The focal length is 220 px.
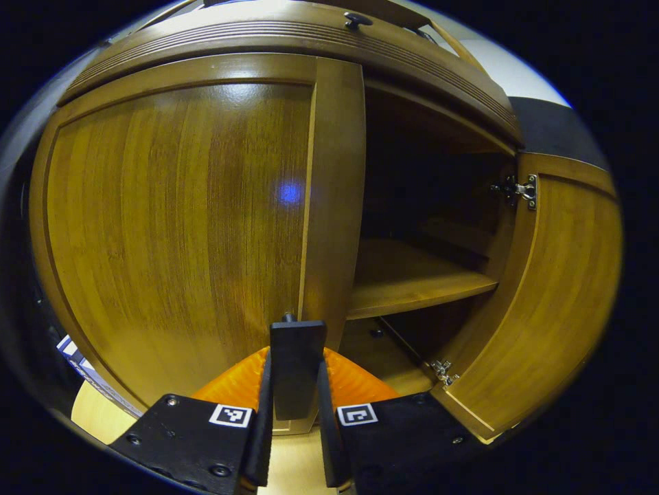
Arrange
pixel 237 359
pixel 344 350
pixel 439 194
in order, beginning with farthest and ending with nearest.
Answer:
pixel 344 350 → pixel 439 194 → pixel 237 359

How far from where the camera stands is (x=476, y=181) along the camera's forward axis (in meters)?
0.27

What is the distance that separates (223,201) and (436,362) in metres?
0.45

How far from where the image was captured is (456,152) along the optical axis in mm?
272

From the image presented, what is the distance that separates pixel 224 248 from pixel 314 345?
85mm

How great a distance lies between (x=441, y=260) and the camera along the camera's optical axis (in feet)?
1.03

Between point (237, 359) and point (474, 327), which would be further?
point (474, 327)

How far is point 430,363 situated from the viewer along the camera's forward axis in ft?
1.15

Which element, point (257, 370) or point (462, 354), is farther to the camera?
point (462, 354)

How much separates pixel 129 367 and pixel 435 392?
49.3 cm

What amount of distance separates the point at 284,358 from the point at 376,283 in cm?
12.9

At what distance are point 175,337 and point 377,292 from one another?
180 millimetres

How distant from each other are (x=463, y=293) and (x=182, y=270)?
26.8 cm

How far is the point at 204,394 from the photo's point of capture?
0.07 meters

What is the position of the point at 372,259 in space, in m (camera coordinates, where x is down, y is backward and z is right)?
(0.018, -0.295, 0.059)

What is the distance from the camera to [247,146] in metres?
0.10

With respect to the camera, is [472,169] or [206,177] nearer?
[206,177]

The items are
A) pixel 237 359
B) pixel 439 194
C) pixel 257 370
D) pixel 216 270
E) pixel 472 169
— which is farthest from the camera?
pixel 439 194

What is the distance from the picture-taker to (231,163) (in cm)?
10.5

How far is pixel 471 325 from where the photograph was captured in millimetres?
278

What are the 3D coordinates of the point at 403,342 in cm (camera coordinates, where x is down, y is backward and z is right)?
(24.4, -44.9, 18.1)

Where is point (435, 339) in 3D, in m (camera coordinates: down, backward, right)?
(0.198, -0.358, 0.213)

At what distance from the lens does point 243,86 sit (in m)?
0.09
